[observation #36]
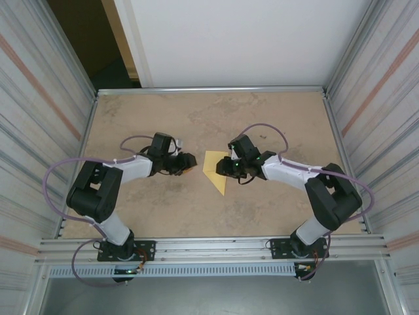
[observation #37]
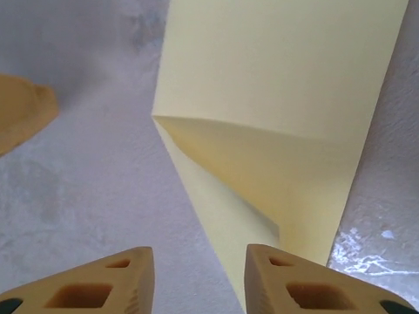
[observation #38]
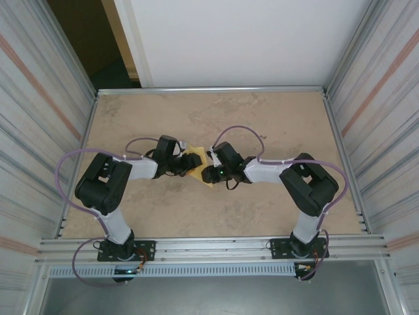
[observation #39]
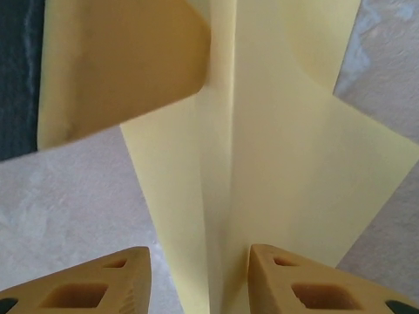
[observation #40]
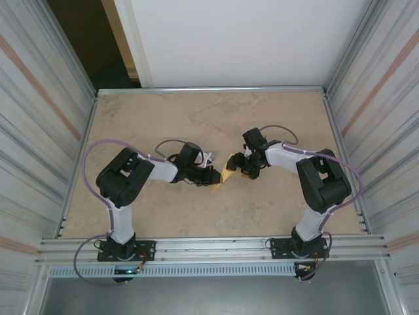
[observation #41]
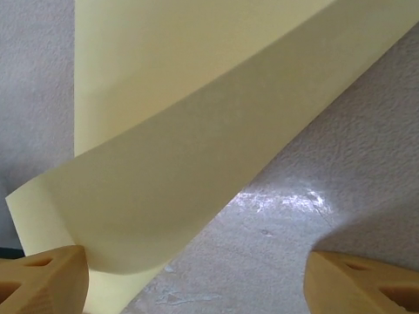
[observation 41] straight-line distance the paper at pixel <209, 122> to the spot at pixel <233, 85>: 1 cm
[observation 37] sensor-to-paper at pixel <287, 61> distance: 13 cm
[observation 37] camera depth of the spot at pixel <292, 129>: 14 cm
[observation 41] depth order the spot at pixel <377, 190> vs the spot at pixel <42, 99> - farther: the spot at pixel <42, 99>
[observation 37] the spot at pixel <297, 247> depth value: 14 cm
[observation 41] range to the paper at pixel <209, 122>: 8 cm
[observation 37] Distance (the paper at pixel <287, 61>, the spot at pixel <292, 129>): 3 cm
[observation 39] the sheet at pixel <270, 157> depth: 11 cm
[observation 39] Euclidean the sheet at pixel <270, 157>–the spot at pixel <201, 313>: 6 cm
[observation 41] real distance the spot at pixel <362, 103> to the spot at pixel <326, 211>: 3 cm
